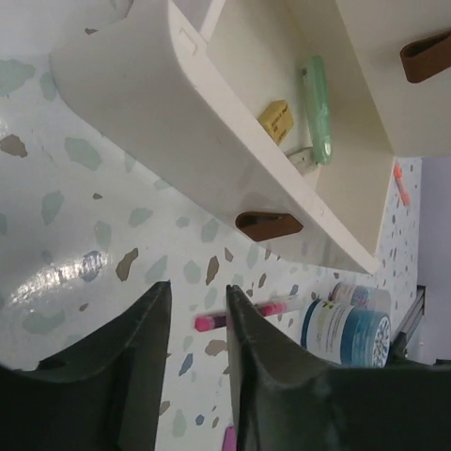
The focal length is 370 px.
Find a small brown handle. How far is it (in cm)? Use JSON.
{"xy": [427, 56], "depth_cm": 19.5}
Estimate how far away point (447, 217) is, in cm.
78.4
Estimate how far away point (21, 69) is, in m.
0.150
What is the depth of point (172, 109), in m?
0.140
